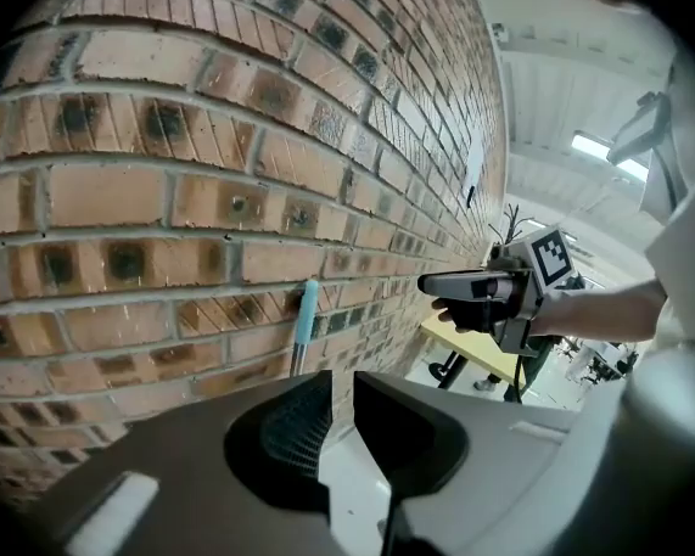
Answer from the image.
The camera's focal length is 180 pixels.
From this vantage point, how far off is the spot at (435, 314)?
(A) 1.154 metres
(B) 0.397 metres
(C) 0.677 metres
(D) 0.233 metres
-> (A)
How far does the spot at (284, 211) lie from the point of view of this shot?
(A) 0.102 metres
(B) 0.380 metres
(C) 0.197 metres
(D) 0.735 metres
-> (C)
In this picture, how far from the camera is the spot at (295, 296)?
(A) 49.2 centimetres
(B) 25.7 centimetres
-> (B)
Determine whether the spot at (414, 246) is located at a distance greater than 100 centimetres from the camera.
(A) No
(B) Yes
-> (A)
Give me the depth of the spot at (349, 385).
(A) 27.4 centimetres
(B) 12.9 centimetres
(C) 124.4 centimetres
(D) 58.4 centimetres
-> (D)
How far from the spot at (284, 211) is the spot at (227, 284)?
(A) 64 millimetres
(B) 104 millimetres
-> (B)
